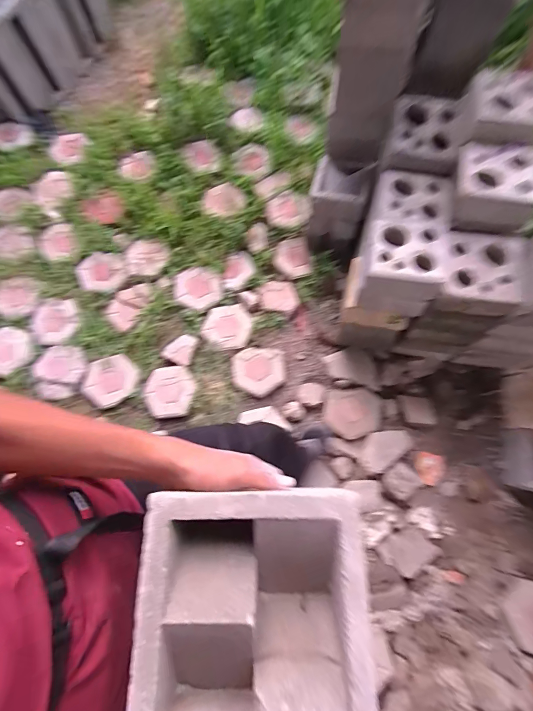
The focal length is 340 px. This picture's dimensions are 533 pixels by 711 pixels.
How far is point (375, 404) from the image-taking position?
50.60 inches

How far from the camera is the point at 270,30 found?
1.854 metres

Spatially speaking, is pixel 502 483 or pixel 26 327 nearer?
pixel 502 483

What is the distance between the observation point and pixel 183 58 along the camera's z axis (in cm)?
174.9

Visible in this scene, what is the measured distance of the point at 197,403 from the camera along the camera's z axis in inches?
51.98

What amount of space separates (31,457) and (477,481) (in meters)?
1.373

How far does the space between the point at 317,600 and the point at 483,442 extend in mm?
1193

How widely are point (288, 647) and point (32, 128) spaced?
87.55 inches

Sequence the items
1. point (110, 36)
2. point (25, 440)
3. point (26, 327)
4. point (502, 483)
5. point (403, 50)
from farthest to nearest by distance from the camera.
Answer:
point (110, 36) > point (26, 327) > point (502, 483) > point (403, 50) > point (25, 440)

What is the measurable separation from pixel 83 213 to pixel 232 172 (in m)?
0.696

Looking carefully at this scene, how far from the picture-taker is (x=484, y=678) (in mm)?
1048

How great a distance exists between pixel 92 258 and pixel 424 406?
1.500 meters

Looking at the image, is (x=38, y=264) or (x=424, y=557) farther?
(x=38, y=264)

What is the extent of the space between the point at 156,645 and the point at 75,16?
2.395 m

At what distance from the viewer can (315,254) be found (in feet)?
4.729

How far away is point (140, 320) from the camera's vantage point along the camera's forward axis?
55.49 inches

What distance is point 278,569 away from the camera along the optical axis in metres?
0.339

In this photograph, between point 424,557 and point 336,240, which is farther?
point 336,240

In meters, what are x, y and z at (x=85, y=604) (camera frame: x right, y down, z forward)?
(-0.180, 0.248, 0.334)

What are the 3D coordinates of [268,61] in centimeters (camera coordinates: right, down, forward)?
(1.0, -149.6, 170.6)

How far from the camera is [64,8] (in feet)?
4.980

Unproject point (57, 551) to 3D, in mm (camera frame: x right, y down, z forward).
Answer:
(-200, 188, 322)

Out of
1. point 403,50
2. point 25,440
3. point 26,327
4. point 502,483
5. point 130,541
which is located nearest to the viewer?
point 25,440
